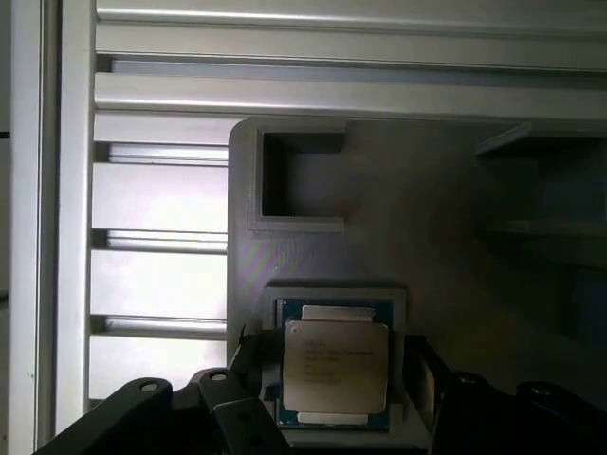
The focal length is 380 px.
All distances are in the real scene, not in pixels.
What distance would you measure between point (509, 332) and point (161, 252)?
0.522 feet

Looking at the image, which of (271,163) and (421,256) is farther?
(421,256)

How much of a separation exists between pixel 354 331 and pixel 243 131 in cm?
9.6

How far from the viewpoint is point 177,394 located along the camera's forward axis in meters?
0.104

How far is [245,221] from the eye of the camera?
16.2 centimetres

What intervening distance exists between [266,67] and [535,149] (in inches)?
4.62

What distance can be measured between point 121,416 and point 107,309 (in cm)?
10.1

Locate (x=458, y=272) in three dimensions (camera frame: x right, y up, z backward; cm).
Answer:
(6.7, -1.8, -16.3)

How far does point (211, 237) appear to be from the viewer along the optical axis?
17.0 cm

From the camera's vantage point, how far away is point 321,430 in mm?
155

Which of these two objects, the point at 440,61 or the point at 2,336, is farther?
the point at 2,336

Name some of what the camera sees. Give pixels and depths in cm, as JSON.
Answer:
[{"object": "cpu", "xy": [337, 365], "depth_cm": 14.9}]

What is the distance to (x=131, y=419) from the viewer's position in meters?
0.084

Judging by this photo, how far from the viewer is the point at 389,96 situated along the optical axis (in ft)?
0.546

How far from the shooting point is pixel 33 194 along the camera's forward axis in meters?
0.167

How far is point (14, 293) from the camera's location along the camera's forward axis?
0.552 feet

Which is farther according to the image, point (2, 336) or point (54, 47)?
point (2, 336)

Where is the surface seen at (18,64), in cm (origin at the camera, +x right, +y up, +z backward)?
(-12.8, 7.5, -16.5)
